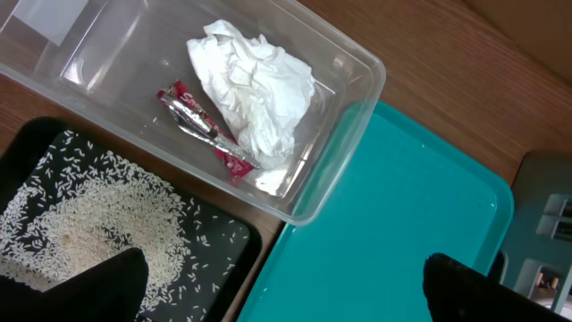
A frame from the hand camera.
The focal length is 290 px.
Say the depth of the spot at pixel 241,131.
318 mm.
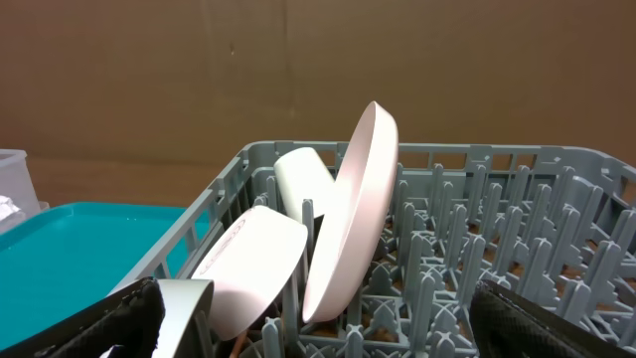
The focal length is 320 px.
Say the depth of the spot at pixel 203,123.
645 mm.
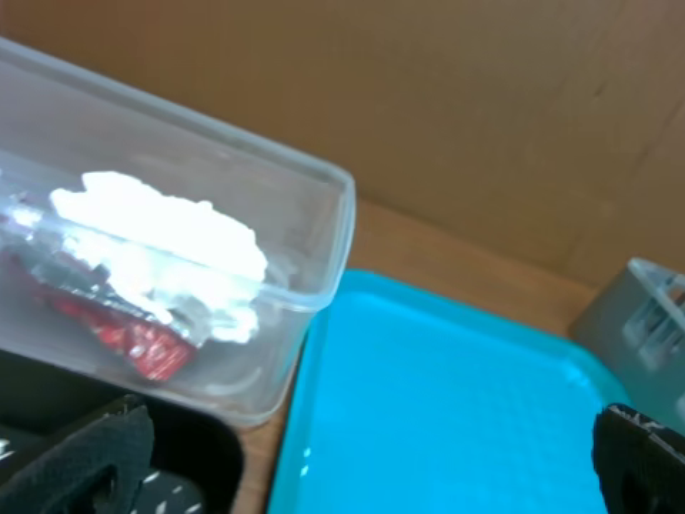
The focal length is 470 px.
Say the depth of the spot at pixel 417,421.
323 mm.
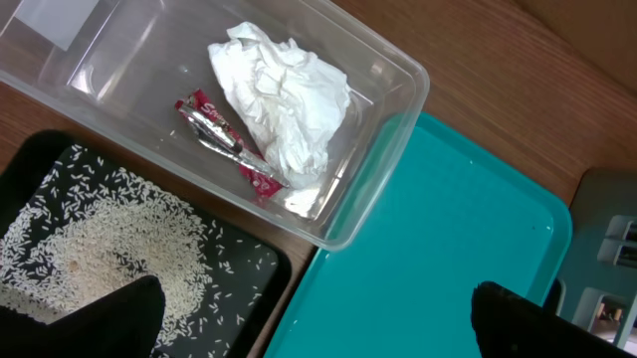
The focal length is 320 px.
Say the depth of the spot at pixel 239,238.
352 mm.
